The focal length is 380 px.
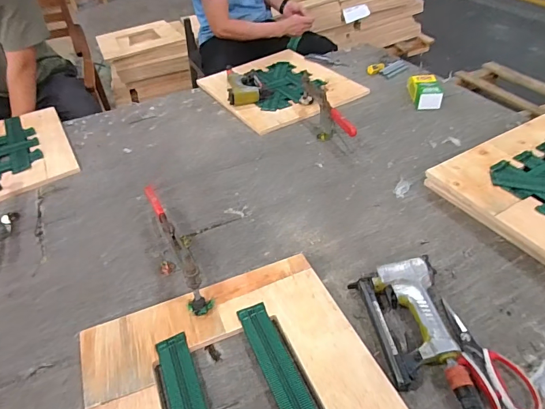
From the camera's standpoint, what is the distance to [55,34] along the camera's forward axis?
1.55 meters

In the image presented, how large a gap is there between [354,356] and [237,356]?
0.18 meters

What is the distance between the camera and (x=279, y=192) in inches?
33.91

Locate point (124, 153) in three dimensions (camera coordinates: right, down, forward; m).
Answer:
(-0.403, -0.138, 1.009)

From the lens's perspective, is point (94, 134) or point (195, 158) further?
point (94, 134)

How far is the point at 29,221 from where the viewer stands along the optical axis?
0.83 metres

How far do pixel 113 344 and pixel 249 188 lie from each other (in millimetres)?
439

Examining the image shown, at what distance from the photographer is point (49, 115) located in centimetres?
114.7

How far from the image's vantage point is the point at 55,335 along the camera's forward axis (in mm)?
622

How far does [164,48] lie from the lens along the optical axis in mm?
2017

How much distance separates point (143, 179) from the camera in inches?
36.31

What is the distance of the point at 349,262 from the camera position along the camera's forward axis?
2.331ft

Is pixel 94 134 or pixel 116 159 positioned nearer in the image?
pixel 116 159

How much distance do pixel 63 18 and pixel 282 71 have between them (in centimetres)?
101.4

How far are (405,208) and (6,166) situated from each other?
99.9 cm

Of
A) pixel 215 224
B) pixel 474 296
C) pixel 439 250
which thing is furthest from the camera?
pixel 215 224

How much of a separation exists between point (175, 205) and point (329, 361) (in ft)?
1.57

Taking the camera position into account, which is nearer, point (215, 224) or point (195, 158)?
point (215, 224)

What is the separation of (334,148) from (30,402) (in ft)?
2.62

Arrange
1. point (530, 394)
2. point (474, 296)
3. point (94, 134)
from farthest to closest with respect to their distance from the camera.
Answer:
point (94, 134) → point (474, 296) → point (530, 394)

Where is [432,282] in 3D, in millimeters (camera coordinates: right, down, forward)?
(261, 128, 630)

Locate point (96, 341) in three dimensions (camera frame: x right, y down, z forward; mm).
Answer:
(-282, 217, 593)

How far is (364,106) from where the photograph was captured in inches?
44.94
